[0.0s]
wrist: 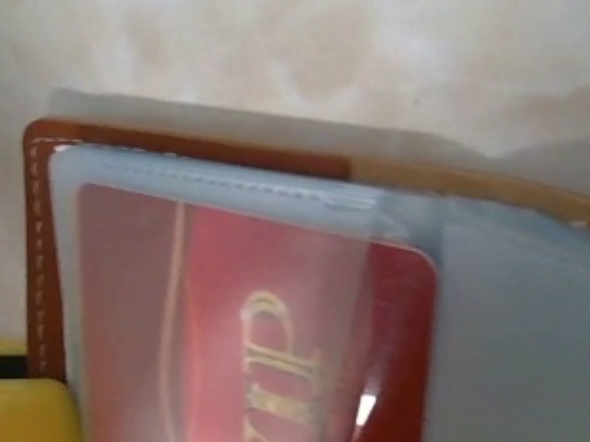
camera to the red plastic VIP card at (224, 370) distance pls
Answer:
0.100 meters
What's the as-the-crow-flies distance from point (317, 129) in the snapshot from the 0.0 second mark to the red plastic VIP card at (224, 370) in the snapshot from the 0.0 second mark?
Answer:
0.034 meters
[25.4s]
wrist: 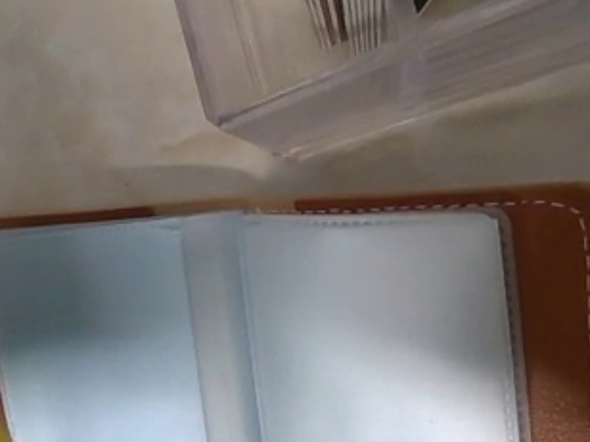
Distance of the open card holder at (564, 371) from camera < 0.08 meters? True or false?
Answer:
false
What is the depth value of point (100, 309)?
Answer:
0.161 meters
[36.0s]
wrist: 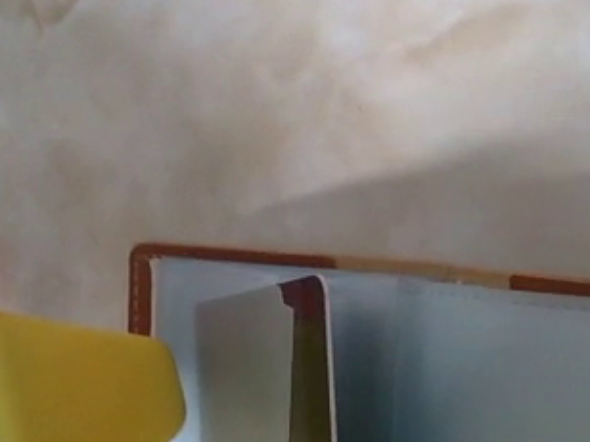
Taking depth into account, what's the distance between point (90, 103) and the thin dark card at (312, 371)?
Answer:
0.100 meters
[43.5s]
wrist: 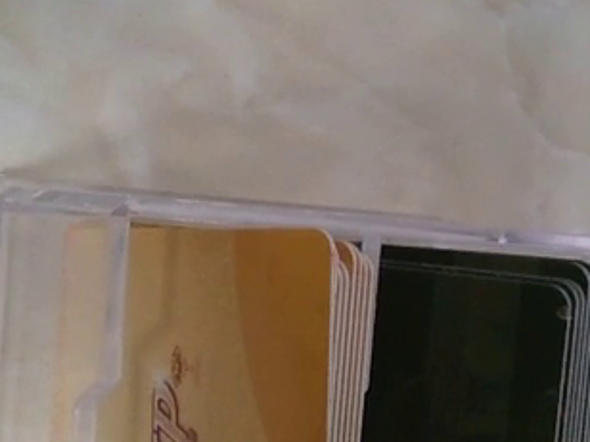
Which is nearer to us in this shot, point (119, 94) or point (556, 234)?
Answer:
point (119, 94)
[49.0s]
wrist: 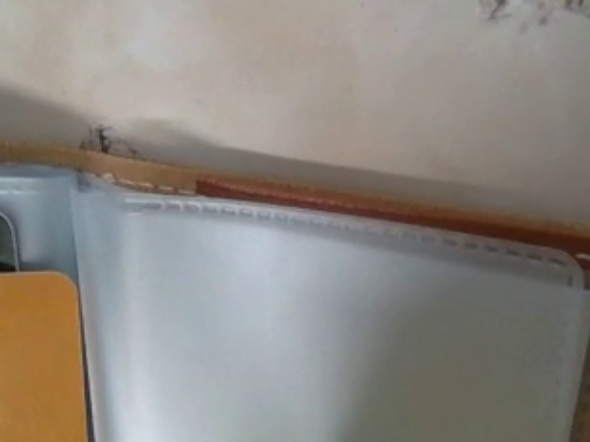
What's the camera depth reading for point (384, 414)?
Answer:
0.088 meters
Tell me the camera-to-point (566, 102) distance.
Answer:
0.072 meters
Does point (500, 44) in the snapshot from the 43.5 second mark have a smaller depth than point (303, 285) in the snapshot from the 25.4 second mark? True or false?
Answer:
false
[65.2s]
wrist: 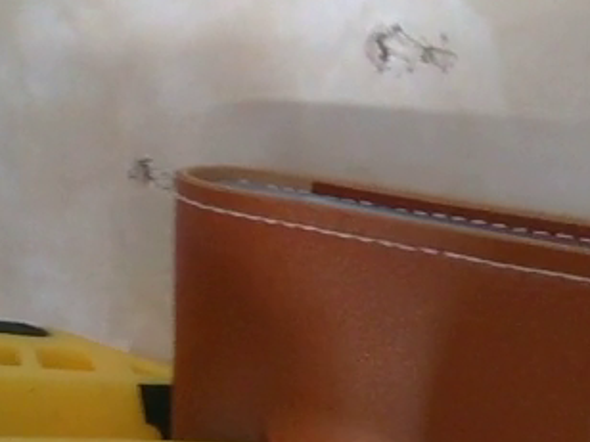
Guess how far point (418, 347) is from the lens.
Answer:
0.100 meters
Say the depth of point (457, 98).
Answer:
0.110 meters
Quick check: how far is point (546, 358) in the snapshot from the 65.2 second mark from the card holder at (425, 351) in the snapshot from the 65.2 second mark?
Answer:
0.016 meters
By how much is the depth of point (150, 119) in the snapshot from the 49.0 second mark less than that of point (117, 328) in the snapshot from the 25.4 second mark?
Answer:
0.065 meters
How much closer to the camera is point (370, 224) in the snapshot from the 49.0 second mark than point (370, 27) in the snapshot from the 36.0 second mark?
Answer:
0.048 meters
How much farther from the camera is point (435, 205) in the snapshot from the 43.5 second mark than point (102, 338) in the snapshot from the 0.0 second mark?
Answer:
0.049 meters
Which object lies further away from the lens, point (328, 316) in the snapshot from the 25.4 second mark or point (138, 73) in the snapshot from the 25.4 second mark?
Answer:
point (138, 73) in the snapshot from the 25.4 second mark
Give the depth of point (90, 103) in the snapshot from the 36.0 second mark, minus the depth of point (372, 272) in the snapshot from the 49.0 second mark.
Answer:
0.100 meters
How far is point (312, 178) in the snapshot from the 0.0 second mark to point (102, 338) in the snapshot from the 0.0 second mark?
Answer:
0.046 meters
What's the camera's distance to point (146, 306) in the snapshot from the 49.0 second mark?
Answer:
0.097 meters
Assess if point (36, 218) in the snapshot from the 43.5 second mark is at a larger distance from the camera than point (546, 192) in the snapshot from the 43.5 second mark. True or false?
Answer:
false
